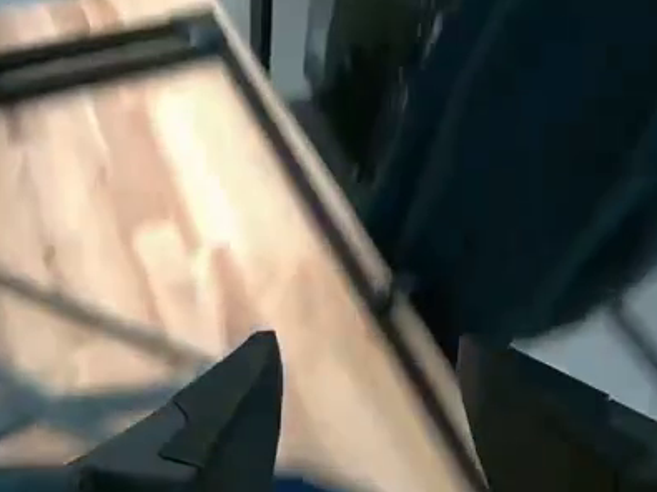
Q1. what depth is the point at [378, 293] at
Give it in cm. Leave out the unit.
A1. 54.0

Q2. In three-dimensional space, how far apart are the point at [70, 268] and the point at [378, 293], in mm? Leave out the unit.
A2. 308

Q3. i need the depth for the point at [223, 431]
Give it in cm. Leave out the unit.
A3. 6.3

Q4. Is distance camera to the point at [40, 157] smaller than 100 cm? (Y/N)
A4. Y

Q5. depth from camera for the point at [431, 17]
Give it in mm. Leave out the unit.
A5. 1124

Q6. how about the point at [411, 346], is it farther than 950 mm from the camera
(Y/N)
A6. N

